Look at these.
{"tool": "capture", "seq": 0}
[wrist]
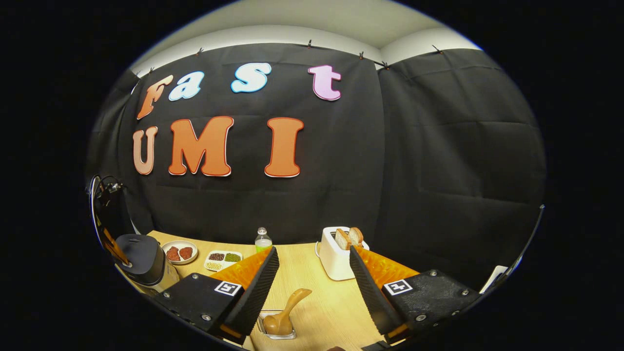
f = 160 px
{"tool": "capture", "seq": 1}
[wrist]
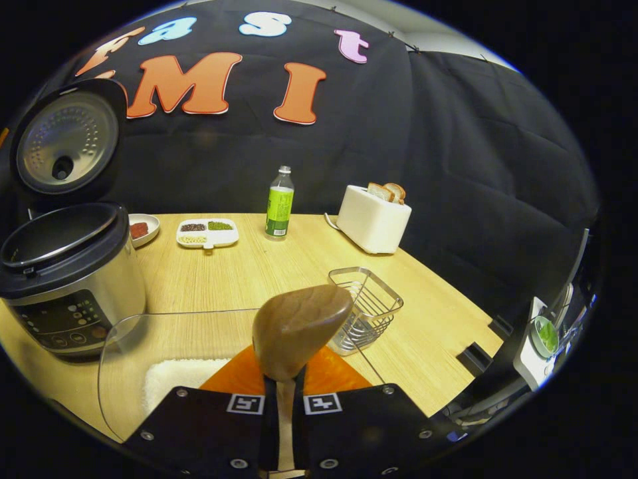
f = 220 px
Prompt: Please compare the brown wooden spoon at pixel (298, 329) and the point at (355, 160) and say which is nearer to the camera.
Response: The brown wooden spoon at pixel (298, 329).

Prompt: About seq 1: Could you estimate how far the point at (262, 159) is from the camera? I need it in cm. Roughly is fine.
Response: 64cm.

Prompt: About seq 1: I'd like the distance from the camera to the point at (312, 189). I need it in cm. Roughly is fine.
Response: 79cm.

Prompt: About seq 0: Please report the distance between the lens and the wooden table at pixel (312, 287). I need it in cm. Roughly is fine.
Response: 39cm.

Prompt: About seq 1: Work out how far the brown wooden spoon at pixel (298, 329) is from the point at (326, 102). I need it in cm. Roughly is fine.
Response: 81cm.

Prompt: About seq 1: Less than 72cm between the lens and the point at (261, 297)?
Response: Yes.

